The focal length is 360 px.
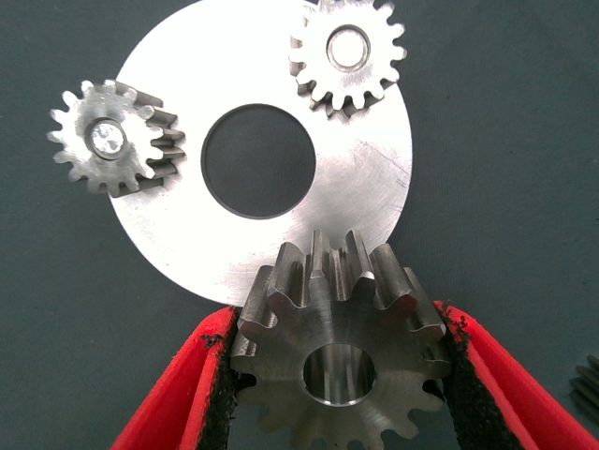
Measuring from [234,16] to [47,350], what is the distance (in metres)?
0.186

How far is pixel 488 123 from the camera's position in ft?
0.542

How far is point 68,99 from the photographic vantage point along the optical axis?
0.127 metres

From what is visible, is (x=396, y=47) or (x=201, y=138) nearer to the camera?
(x=396, y=47)

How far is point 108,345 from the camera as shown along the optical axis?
0.600 feet

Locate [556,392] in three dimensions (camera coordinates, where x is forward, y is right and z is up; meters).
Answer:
(0.196, 0.138, -0.095)

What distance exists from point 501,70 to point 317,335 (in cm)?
15.2

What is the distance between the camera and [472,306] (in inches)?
7.27

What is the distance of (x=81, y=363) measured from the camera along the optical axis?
0.185 metres

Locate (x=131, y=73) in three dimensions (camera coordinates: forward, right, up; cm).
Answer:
(14.7, -7.2, 6.0)

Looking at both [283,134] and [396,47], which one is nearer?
[396,47]

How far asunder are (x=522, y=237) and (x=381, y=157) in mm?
85

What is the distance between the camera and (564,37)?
15.8 centimetres

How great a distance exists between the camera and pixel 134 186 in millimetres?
132

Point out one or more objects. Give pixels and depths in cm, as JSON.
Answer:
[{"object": "round silver plate", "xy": [366, 187], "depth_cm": 16.2}, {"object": "larger gear", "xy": [337, 365], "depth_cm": 8.4}]

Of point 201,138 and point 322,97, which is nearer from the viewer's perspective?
point 322,97

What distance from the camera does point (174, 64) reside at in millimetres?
147

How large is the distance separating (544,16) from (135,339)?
245 millimetres
